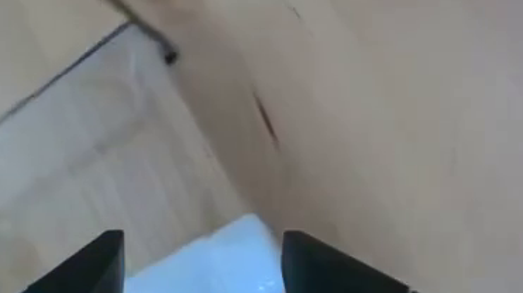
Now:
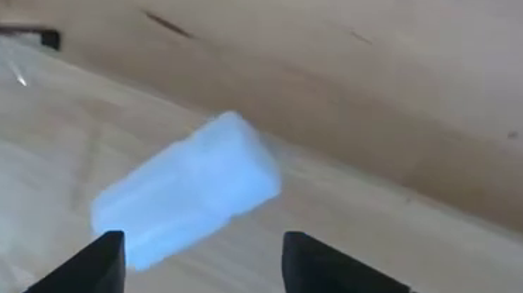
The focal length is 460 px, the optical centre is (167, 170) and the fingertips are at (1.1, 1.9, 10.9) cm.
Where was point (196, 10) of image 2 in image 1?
[296, 126]
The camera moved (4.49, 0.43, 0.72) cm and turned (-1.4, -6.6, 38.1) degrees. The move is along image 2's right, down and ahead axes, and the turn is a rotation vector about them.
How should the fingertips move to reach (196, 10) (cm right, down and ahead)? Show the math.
Same point in image 1: (296, 126)
Lens distortion: small
Without the rotation = (296, 126) rotated by (1.4, 6.6, -38.1) degrees = (291, 23)
Parallax in x = 291 − 196 = 95 px
Pixels from centre = 291 − 167 = 124 px
Depth = (focal length × move right − pixels from centre × move ahead) / parallax = (460 × 4.49 − 124 × 0.72) / 95 = (2065.4 − 89.28) / 95 = 1976.12 / 95 = 20.8 cm
Right of the camera = (x − centre x) × depth / focal length = (196 − 167) × 20.8 / 460 = 1.3 cm
Down from the camera = (y − centre y) × depth / focal length = (10 − 170) × 20.8 / 460 = -7.2 cm
From the fingertips = (right, down, depth) − fingertips = (1.3, -7.2, 20.8) − (1.1, 1.9, 10.9) = (0.2, -9.1, 9.9) cm
Between the fingers? no
